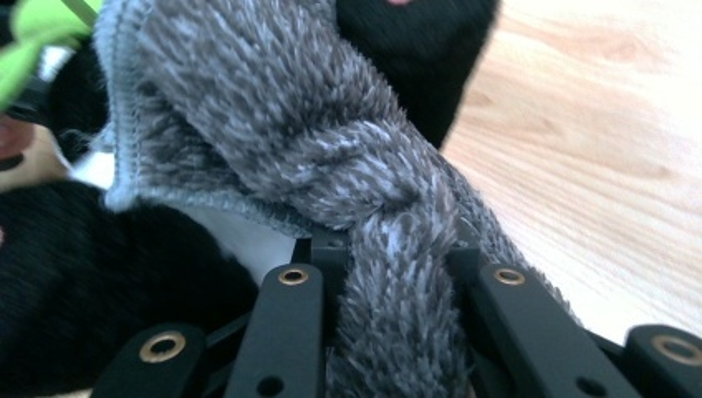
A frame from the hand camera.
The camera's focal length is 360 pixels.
Question: Is the camera more than 100 millimeters away from the fuzzy grey knitted cloth at <331, 140>? (yes/no)
Answer: no

Question: Please tell me whether point <305, 95> or point <543, 38> is farther from the camera.
Answer: point <543, 38>

Question: Point <163, 83> and the fuzzy grey knitted cloth at <331, 140>: distance? Use millimetres. Leave out the unit.
Answer: 37

